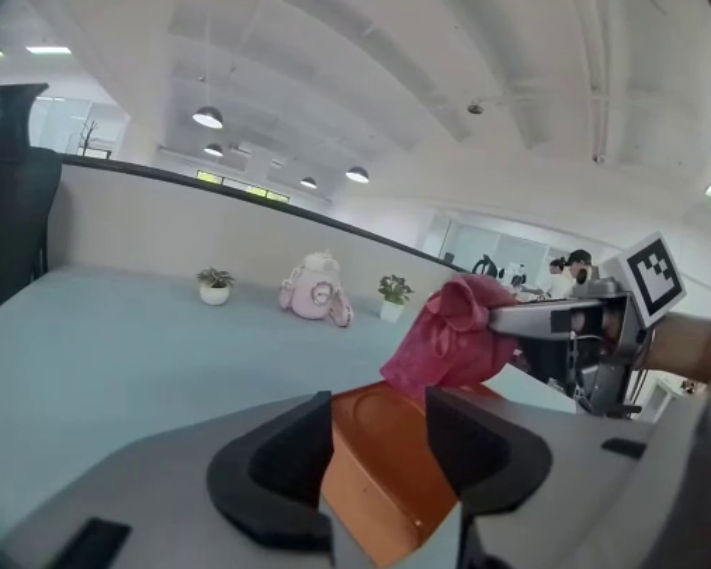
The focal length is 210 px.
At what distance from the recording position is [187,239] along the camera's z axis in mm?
471

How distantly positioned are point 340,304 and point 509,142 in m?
4.068

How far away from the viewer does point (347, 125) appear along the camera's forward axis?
3.755m

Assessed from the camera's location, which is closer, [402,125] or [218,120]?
[218,120]

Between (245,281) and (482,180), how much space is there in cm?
393.0

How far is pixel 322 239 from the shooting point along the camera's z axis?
68.9 centimetres

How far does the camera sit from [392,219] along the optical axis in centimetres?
449.2

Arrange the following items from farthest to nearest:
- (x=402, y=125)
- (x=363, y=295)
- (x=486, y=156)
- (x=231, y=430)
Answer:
(x=402, y=125) → (x=486, y=156) → (x=363, y=295) → (x=231, y=430)

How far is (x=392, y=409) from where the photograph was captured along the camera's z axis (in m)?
0.202

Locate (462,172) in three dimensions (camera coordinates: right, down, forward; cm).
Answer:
(193.3, -207.6, 330.0)

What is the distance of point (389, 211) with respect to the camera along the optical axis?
4.510 m

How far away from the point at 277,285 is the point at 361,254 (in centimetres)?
32.7

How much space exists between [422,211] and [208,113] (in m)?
4.206

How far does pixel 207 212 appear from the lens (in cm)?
47.7

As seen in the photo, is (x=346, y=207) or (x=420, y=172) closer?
(x=420, y=172)

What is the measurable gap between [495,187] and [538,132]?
3.668ft

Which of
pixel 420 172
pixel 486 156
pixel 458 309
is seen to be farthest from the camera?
pixel 420 172

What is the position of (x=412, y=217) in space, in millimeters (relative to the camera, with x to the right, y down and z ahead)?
(1175, -1419, 4197)

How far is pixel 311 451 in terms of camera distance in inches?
2.87

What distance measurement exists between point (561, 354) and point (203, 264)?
720mm

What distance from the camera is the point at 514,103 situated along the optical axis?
1790 mm

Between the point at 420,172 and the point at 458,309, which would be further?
the point at 420,172

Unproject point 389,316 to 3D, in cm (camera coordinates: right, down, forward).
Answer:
(11.1, 10.6, 67.4)
